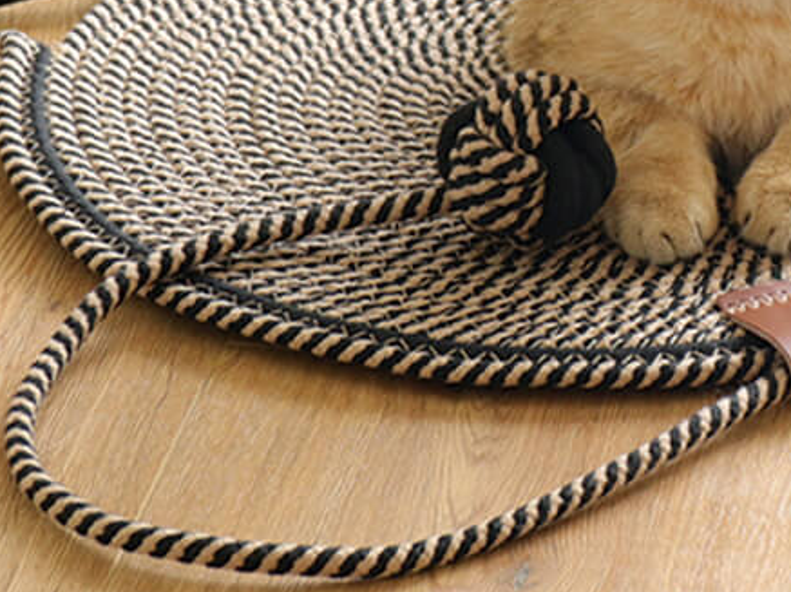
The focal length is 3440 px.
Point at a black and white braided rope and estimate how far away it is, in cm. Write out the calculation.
Position in the image: (324, 554)
Edge pixels: (9, 408), (775, 402)
Size in pixels = √((775 - 9)² + (408 - 402)²) = 766 px
Physical size ≈ 21.8 cm
Distance = focal length × physical size / size in pixels = 3440 × 21.8 / 766 = 97.9 cm
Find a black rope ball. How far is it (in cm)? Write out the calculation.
Position in the image: (525, 158)
Edge pixels: (438, 162), (612, 156)
Size in pixels = √((612 - 438)² + (162 - 156)²) = 174 px
Physical size ≈ 5.3 cm
Distance = focal length × physical size / size in pixels = 3440 × 5.3 / 174 = 104.8 cm
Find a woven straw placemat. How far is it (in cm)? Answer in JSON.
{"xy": [337, 176], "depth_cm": 110.9}
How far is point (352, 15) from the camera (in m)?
1.20
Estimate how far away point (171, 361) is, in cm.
103.7
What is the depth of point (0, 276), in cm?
107.7
